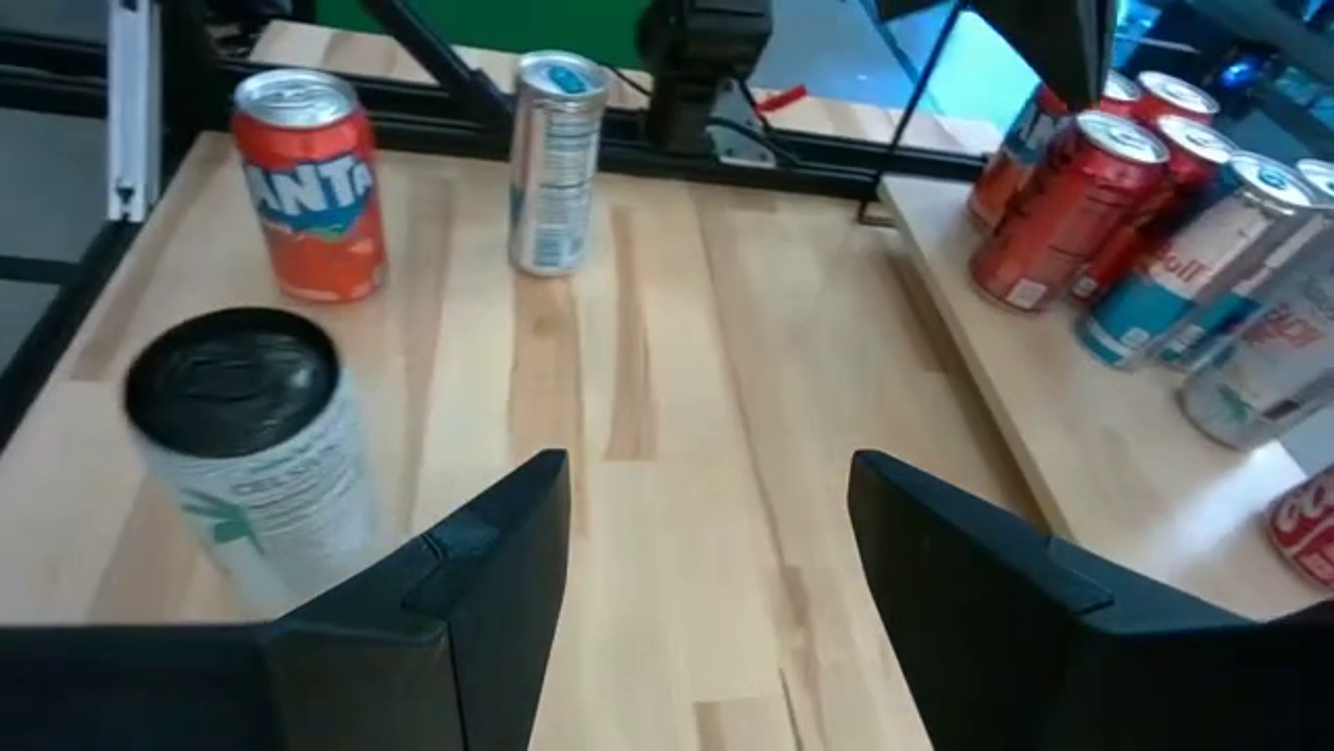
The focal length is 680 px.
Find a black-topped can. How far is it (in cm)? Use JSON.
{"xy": [238, 382], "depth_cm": 18.8}
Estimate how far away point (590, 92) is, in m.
0.377
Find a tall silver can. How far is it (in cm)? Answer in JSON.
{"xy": [557, 80], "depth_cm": 37.8}
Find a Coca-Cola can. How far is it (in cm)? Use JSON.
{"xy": [1299, 520], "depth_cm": 35.4}
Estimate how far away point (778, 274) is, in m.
0.518
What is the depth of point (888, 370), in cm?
47.1
